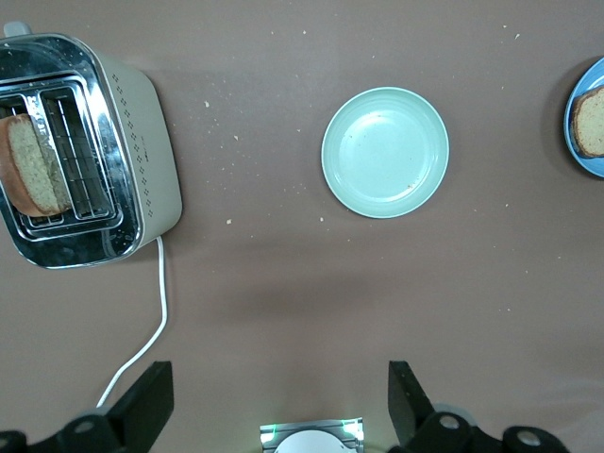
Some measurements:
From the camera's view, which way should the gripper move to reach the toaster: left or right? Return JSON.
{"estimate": "left"}
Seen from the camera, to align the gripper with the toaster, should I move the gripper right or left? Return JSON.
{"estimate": "left"}
